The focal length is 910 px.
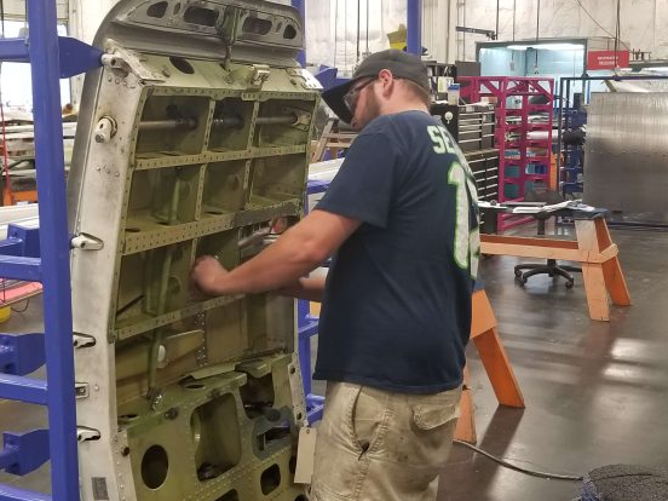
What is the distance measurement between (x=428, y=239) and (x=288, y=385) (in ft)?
3.03

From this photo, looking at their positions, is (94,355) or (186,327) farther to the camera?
(186,327)

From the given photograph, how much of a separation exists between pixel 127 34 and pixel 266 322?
112 cm

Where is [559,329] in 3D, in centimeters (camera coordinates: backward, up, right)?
(-692, -60, 172)

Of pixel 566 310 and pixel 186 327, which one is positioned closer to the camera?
pixel 186 327

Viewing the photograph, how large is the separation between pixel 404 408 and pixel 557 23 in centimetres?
2091

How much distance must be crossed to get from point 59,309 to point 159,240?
0.31 m

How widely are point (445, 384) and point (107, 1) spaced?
74.4 ft

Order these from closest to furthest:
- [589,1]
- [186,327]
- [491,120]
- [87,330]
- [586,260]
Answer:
[87,330]
[186,327]
[586,260]
[491,120]
[589,1]

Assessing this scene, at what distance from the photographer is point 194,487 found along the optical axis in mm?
2447

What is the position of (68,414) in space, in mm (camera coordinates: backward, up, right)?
(-2030, -364, -589)

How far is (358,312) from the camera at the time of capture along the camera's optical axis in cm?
223

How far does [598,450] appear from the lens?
4572 millimetres

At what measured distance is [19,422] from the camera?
16.4ft

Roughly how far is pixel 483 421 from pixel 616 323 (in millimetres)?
2530

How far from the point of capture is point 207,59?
2314mm

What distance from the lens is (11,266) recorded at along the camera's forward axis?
2.00 m

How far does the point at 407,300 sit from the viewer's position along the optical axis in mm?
2197

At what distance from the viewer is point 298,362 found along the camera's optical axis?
116 inches

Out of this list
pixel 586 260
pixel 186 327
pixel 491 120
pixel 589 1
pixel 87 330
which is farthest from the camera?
pixel 589 1

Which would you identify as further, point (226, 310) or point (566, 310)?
point (566, 310)

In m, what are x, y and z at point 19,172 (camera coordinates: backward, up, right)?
(-8.58, 0.73, -2.93)

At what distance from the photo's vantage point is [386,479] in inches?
86.7
